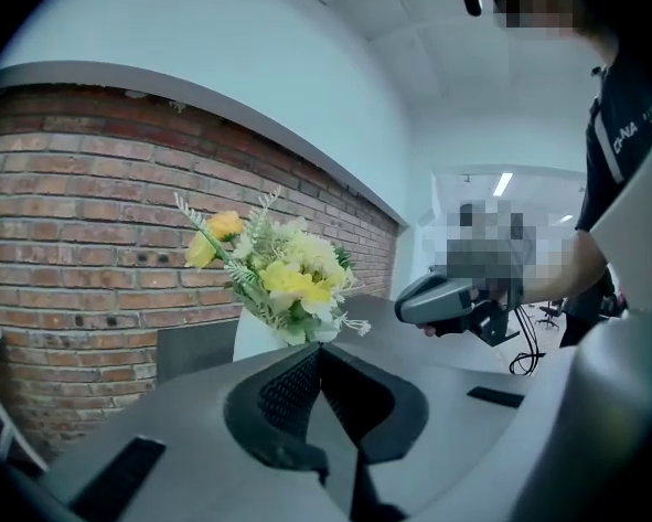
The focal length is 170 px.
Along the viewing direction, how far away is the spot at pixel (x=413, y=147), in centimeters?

roughly 163.2 centimeters

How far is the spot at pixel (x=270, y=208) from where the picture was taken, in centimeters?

roughly 61.6 centimeters

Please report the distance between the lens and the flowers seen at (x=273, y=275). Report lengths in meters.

roughly 0.149 meters

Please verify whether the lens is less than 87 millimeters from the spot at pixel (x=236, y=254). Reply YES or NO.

NO

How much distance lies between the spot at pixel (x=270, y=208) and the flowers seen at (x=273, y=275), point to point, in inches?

roughly 21.4 inches

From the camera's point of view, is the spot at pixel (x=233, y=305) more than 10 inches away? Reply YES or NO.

YES

